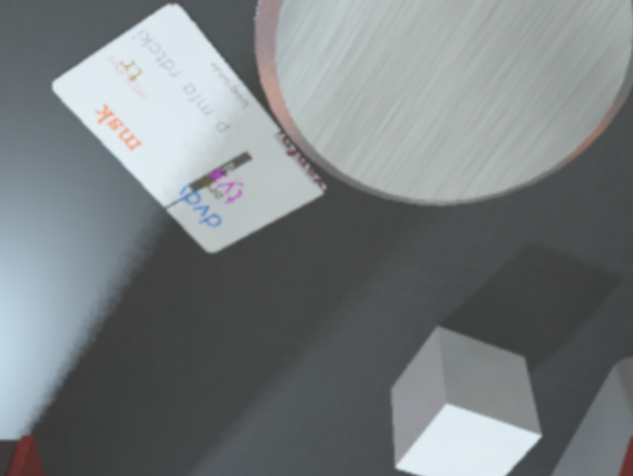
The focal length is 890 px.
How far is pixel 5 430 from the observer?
15.90 inches

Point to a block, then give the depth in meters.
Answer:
[463, 411], 0.328 meters

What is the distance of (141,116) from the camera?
30.1 cm

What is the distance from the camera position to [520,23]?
0.524ft

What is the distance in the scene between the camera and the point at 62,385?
0.385 m

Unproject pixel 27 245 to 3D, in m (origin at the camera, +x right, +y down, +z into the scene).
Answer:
(-0.109, 0.003, 0.338)

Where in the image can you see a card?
(190, 129)

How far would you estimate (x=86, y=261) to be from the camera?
1.121 feet

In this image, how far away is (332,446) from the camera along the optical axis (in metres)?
0.405

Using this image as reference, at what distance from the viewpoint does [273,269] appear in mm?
342

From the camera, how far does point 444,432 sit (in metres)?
0.335
